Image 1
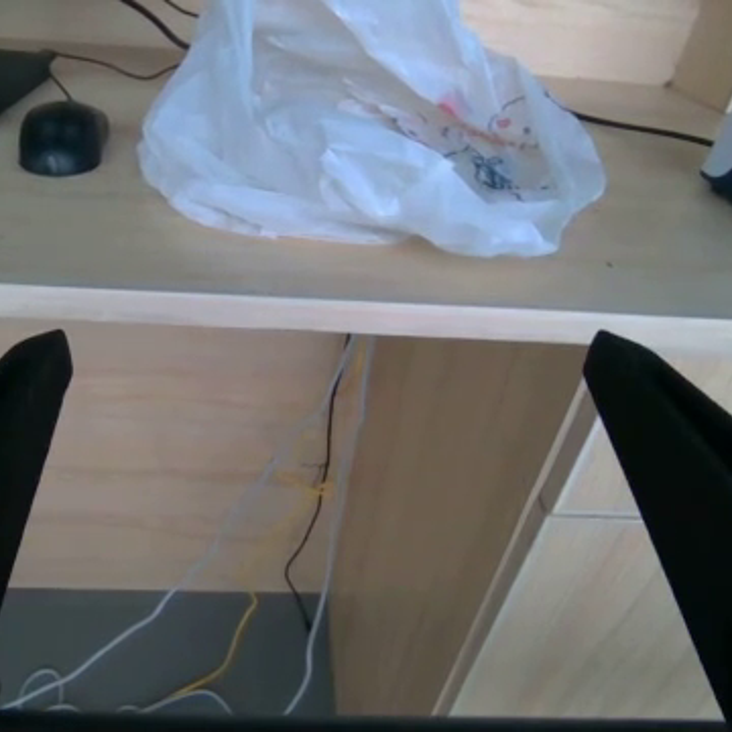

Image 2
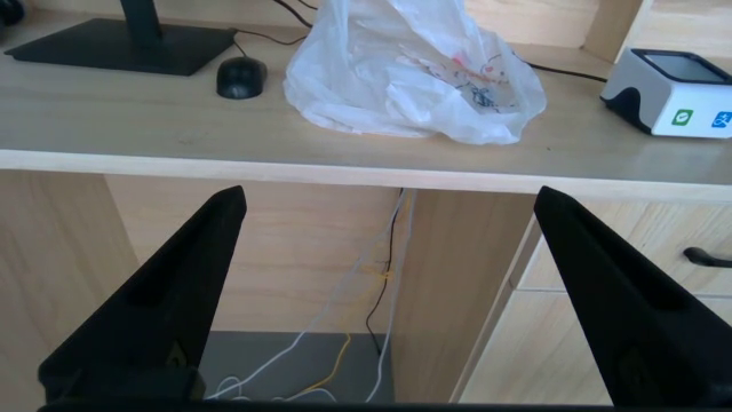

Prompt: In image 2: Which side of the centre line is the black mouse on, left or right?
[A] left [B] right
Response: [A] left

